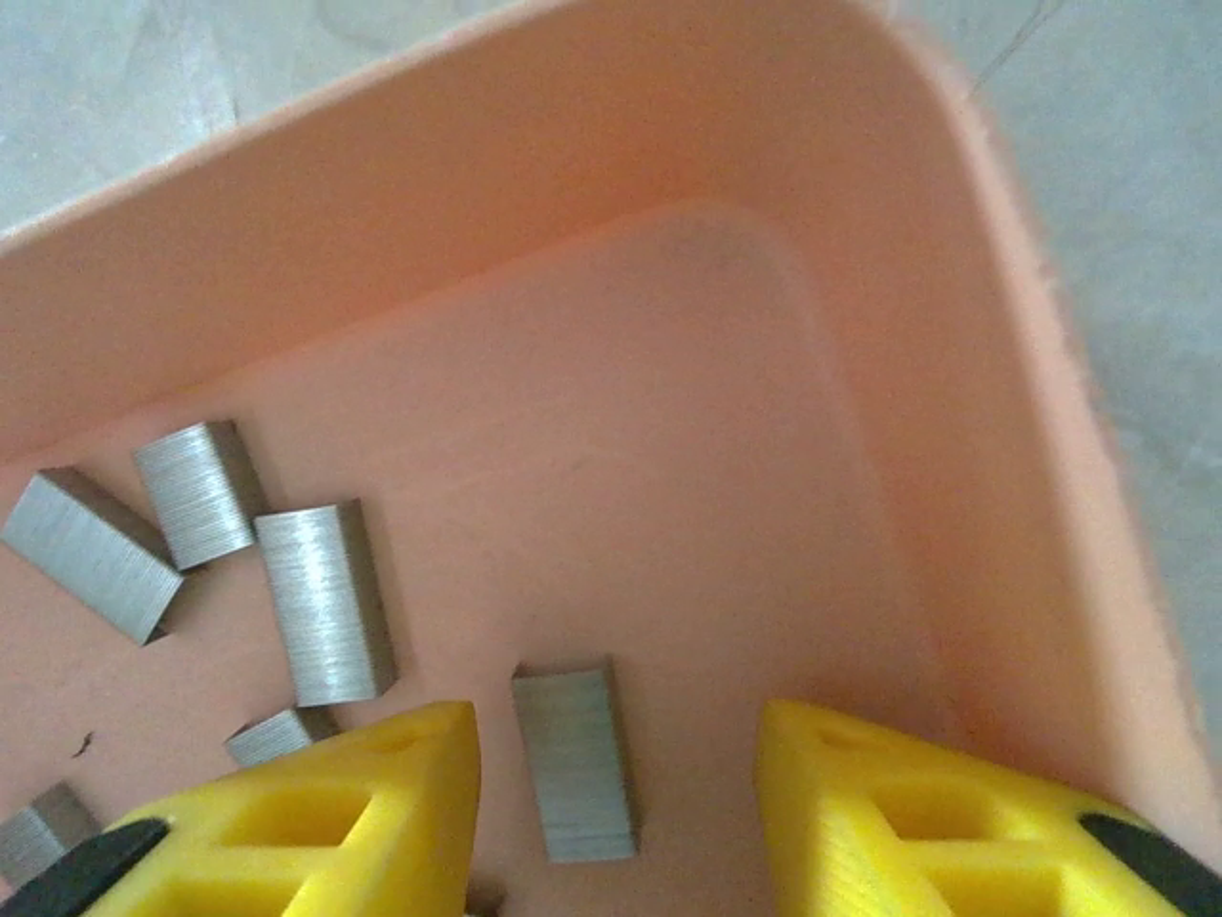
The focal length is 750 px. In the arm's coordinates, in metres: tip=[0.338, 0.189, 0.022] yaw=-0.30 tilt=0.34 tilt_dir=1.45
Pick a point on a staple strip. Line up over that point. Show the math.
Staple strip: at (573, 761)
Going straight down, the gripper lands at: (616, 726)
Offset right in the image ≈ -0.006 m
Offset up in the image ≈ -0.006 m
Image right, in the arm's axes = (cos(yaw), sin(yaw)) = (cos(-0.30), sin(-0.30)) = (0.955, -0.296)
Image up, in the arm's axes = (-sin(yaw), cos(yaw)) = (0.296, 0.955)
Move = offset right × image right + offset up × image up = -0.006 × (0.955, -0.296) + (-0.006) × (0.296, 0.955) = (-0.008, -0.004) m
Goal = tip + move = (0.338, 0.189) + (-0.008, -0.004) = (0.330, 0.185) m
Distance to move = √((-0.008)² + (-0.004)²) = 0.009 m
Lined up before moving (within 0.02 m)? 0.009 < 0.02, so yes
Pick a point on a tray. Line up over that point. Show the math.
Tray: at (573, 191)
Going straight down, the gripper lands at: (616, 726)
Offset right in the image ≈ -0.002 m
Offset up in the image ≈ 0.065 m
Image right, in the arm's axes = (cos(yaw), sin(yaw)) = (cos(-0.30), sin(-0.30)) = (0.955, -0.296)
Image up, in the arm's axes = (-sin(yaw), cos(yaw)) = (0.296, 0.955)
Move = offset right × image right + offset up × image up = -0.002 × (0.955, -0.296) + 0.065 × (0.296, 0.955) = (0.017, 0.063) m
Goal = tip + move = (0.338, 0.189) + (0.017, 0.063) = (0.355, 0.252) m
Distance to move = √(0.017² + 0.063²) = 0.065 m
Lined up before moving (within 0.02 m)? 0.065 ≥ 0.02, so no
